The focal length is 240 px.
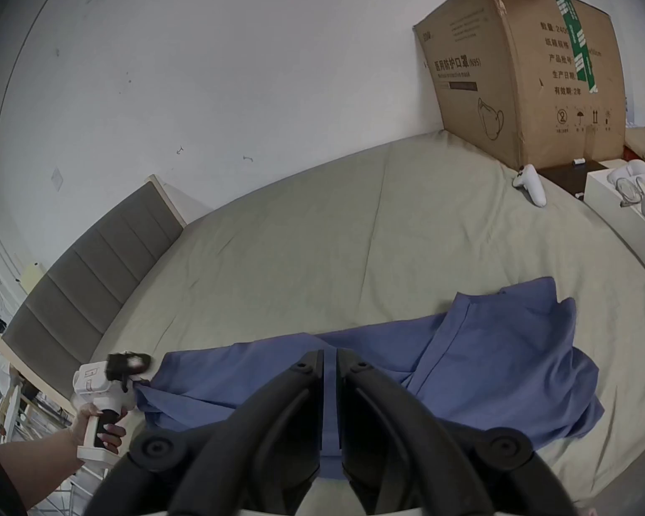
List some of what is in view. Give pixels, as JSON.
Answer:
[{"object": "cardboard box", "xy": [521, 78]}]

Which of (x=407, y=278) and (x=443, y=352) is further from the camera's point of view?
(x=407, y=278)

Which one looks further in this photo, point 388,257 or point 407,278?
point 388,257

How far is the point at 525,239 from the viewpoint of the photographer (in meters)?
0.291

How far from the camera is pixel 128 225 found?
0.898m

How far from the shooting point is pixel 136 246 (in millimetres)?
924

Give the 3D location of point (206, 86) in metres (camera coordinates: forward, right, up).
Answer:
(0.832, -0.547, 0.797)

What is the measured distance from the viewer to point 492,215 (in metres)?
0.362

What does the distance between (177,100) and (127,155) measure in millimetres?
514

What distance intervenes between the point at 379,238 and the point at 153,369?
1.811 feet

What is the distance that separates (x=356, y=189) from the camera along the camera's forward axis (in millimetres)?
663

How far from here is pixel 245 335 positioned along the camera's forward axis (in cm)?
38.2

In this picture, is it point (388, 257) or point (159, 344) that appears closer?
point (388, 257)

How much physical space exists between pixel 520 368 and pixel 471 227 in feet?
0.885

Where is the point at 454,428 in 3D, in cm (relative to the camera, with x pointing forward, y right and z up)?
(5.3, 4.0, -5.3)

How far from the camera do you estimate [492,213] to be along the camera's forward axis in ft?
1.196

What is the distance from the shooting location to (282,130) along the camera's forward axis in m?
0.973
